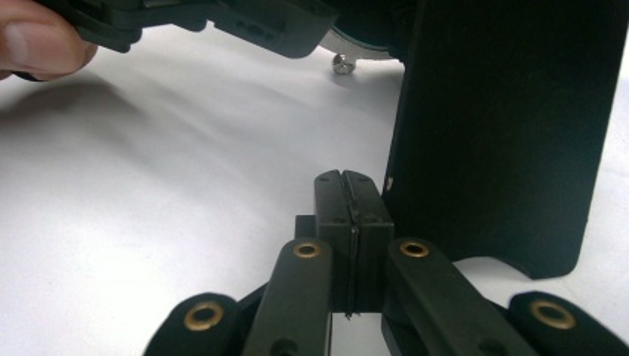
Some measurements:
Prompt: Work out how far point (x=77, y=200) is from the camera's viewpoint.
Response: Roughly 5.3 in

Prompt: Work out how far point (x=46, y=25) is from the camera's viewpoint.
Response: Roughly 3.4 in

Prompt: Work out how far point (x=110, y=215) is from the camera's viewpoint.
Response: Roughly 5.1 in

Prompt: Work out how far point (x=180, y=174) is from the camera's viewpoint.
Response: Roughly 5.5 in

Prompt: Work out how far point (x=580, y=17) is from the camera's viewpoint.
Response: Roughly 3.8 in

